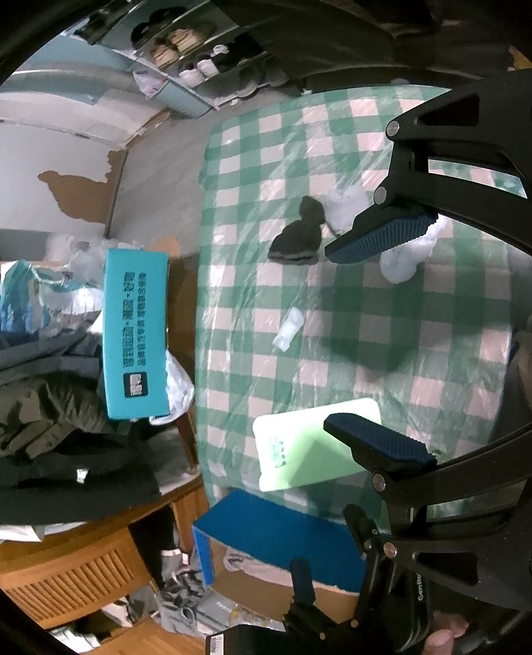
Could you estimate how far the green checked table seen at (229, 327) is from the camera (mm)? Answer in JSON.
{"value_mm": 347}
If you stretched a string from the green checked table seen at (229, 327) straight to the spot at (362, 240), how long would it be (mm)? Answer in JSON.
{"value_mm": 275}
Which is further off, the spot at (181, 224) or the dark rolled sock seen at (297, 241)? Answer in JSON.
{"value": "spot at (181, 224)"}
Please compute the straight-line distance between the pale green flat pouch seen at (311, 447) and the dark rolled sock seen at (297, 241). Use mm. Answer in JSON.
{"value_mm": 249}
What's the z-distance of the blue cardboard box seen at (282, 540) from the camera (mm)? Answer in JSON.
{"value_mm": 250}
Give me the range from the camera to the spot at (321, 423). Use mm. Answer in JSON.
{"value_mm": 293}
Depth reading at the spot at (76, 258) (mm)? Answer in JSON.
{"value_mm": 403}
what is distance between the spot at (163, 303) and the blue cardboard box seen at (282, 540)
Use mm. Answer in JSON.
{"value_mm": 471}
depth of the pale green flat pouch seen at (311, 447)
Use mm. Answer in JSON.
{"value_mm": 295}
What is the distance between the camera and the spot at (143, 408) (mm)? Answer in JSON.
{"value_mm": 470}
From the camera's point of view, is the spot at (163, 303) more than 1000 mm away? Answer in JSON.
{"value": false}
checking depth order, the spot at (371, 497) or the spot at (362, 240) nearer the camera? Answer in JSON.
{"value": "spot at (362, 240)"}
